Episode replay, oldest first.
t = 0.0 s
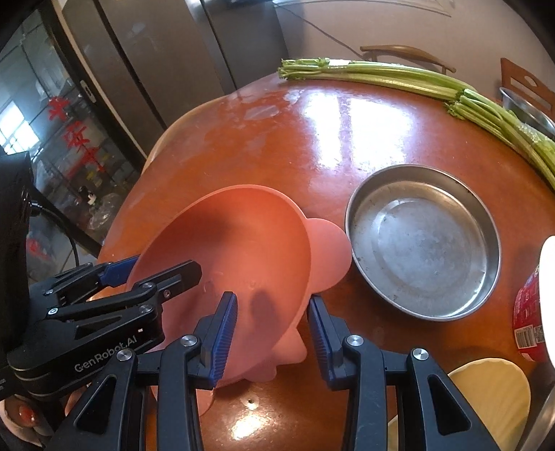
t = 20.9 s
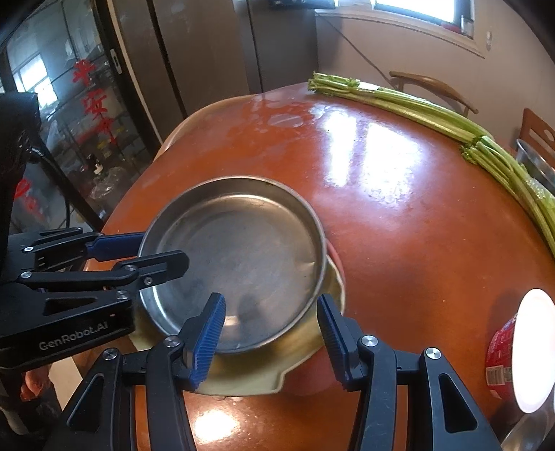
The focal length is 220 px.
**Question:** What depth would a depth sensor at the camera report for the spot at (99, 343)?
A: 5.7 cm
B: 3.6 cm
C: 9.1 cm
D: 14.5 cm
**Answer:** A

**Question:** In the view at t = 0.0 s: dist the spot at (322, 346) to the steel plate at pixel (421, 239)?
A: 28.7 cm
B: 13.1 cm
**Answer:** B

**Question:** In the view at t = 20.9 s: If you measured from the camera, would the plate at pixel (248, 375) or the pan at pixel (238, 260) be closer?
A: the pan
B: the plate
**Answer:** B

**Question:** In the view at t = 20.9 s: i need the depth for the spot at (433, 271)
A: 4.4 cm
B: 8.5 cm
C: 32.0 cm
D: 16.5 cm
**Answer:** D

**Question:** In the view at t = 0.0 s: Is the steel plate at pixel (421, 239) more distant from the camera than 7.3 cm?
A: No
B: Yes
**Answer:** B

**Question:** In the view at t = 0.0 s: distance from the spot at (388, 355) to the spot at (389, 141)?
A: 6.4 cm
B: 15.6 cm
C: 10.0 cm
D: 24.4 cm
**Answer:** D

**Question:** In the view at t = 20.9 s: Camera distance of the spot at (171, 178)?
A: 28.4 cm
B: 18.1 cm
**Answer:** A

